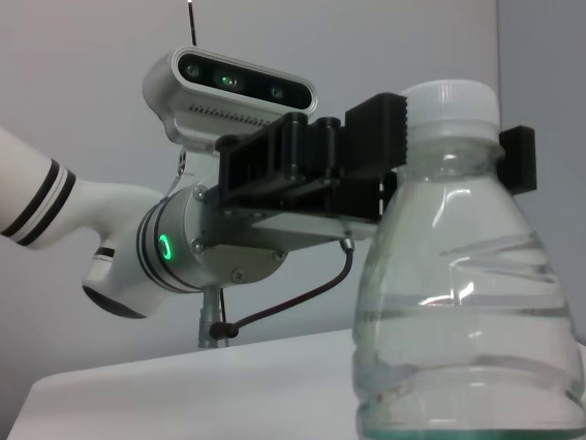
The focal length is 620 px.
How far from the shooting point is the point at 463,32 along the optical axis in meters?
0.78

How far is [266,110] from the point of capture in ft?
1.05

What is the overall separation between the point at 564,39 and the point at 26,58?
1.883 ft

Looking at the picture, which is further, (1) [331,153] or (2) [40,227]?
(2) [40,227]

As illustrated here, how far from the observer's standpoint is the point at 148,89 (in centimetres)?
31.5

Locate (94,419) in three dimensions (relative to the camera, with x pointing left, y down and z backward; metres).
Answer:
(0.187, 0.189, -0.603)

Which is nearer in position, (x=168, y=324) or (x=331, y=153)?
(x=331, y=153)

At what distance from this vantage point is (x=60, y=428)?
1.947 feet

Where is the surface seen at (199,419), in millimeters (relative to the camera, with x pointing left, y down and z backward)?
(86, 185, -587)

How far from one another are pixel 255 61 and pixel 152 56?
0.384ft

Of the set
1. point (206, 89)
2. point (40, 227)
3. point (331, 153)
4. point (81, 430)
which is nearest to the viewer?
point (331, 153)

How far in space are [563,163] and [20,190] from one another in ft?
1.83

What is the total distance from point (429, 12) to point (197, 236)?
0.59 m

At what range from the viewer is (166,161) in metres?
0.73

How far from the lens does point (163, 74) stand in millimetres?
302

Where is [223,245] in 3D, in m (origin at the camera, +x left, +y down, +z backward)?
(0.032, 0.012, -0.287)

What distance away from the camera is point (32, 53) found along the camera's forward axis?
2.228ft

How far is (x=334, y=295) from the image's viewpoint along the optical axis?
80.8 cm

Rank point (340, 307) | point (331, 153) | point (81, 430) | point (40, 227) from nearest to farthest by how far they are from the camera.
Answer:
1. point (331, 153)
2. point (40, 227)
3. point (81, 430)
4. point (340, 307)

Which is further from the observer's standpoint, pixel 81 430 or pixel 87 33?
pixel 87 33

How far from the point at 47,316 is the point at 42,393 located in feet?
0.31

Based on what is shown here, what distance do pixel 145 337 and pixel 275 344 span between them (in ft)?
0.52

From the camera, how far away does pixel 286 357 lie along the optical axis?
2.349ft
